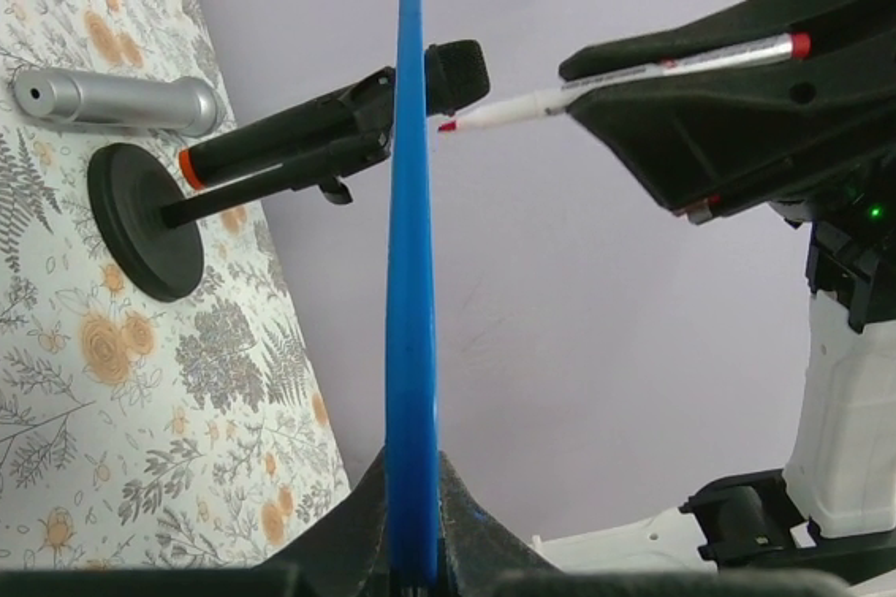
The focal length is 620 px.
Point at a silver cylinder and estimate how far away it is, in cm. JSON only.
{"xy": [64, 95], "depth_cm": 36.1}
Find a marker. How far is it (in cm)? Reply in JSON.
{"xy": [539, 103], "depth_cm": 21.8}
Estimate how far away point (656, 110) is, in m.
0.219
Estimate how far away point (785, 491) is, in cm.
47.9
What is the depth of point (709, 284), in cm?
73.8
